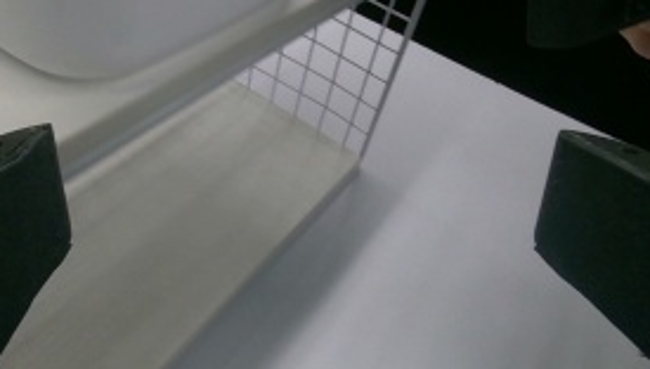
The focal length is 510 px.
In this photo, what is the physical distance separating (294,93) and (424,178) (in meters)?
0.140

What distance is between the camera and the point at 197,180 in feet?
1.205

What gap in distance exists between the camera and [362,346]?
1.081 feet

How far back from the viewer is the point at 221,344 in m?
0.307

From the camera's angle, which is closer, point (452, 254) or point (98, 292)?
point (98, 292)

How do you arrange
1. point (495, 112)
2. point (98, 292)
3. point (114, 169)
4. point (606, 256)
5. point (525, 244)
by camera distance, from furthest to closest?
point (495, 112), point (525, 244), point (114, 169), point (98, 292), point (606, 256)

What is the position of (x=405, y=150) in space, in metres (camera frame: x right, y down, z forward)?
(0.070, -0.031, 0.466)

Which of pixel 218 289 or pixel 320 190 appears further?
pixel 320 190

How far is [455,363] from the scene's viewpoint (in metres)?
0.338

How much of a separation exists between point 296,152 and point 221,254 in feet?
0.377

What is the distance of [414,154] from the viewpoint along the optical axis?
1.521 ft

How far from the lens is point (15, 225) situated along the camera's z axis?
70mm

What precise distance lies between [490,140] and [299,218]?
0.230 m

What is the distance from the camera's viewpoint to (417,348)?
33.8cm

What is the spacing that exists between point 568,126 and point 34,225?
1.827ft

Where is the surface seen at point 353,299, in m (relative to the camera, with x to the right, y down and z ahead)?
(0.018, 0.076, 0.351)

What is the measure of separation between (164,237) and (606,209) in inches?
11.38

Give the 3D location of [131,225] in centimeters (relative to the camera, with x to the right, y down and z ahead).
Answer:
(-12.8, 2.7, 32.9)

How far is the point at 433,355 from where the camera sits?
13.29 inches

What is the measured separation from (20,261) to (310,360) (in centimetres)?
26.3

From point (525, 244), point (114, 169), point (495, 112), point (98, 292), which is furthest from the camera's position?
point (495, 112)

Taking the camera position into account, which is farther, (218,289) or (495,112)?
(495,112)

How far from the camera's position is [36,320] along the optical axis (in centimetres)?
27.3
